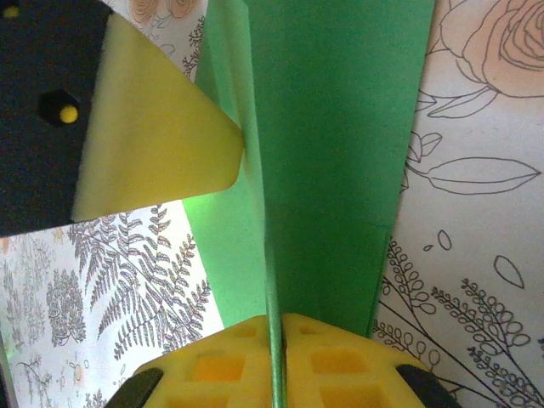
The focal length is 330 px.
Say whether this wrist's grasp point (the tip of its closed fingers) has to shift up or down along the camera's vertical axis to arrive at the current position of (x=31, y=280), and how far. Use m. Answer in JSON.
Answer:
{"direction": "down", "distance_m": 0.027}

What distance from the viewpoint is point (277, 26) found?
0.335 feet

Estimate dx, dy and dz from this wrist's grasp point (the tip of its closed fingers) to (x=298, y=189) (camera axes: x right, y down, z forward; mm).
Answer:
(6, -40, 4)

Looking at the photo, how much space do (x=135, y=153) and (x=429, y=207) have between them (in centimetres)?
6.5

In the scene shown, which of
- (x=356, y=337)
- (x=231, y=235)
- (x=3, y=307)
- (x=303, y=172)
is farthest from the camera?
(x=3, y=307)

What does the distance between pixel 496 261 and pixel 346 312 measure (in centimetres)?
3.7

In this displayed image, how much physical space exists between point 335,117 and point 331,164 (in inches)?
0.52

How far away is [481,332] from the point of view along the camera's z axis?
0.224 ft

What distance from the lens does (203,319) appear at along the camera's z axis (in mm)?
126

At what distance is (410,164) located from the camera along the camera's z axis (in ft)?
0.265

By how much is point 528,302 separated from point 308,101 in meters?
0.071

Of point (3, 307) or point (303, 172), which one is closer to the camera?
point (303, 172)

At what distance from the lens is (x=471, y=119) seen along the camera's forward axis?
73 mm

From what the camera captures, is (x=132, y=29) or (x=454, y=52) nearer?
(x=132, y=29)

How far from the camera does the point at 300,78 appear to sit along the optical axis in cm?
9.9

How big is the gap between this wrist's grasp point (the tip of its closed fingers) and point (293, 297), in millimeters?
10

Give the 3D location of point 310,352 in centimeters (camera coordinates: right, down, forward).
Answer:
(0.8, 3.1, 6.9)

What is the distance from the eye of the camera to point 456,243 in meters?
0.073

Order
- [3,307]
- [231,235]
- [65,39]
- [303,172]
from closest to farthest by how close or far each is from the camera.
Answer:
1. [65,39]
2. [303,172]
3. [231,235]
4. [3,307]

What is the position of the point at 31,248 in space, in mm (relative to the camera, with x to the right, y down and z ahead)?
(-207, 38, 279)

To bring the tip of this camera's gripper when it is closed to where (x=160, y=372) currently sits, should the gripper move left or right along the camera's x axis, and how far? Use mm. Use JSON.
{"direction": "left", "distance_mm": 23}

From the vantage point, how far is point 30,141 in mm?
51

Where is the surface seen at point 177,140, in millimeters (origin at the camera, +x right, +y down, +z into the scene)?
(-20, -13, 69)

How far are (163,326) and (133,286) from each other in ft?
0.101

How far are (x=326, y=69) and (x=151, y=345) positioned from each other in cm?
13.4

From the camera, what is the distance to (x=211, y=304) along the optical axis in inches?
4.85
